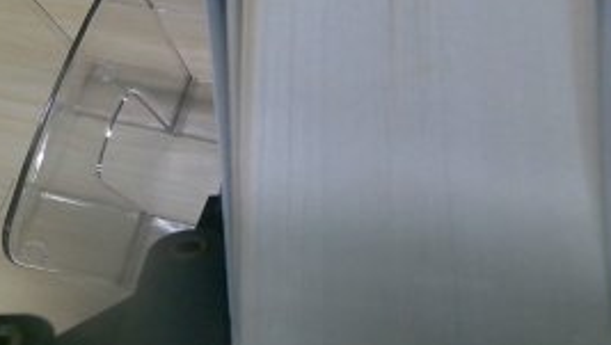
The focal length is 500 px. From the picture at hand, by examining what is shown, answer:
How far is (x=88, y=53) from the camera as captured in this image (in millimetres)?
216

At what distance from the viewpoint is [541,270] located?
0.064 meters

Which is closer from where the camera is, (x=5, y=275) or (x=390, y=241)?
(x=390, y=241)

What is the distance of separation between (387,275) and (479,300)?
0.47 inches

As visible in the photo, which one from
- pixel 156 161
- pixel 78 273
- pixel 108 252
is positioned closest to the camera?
pixel 78 273

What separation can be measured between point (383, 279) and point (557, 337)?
0.023 meters

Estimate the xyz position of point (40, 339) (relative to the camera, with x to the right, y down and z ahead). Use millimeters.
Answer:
(-35, 22, 67)

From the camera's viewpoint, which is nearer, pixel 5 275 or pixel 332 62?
pixel 332 62

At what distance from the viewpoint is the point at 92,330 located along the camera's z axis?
2.85 inches

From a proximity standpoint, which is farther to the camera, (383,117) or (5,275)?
(5,275)

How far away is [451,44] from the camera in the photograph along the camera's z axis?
0.220 feet

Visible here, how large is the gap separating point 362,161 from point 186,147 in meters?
0.274

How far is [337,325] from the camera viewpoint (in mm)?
65

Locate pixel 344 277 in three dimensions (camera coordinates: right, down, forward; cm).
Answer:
(0.5, 1.4, 6.6)

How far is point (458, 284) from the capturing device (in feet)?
0.212

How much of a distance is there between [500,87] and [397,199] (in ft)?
0.068

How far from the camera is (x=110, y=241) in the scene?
297 millimetres

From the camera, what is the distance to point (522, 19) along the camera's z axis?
6.7 centimetres

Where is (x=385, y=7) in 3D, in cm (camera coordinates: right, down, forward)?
(1.1, -2.3, 6.8)

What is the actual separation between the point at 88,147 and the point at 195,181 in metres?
0.090

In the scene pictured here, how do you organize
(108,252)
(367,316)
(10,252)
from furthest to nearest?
(108,252) → (10,252) → (367,316)

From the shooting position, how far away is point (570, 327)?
6.3 cm
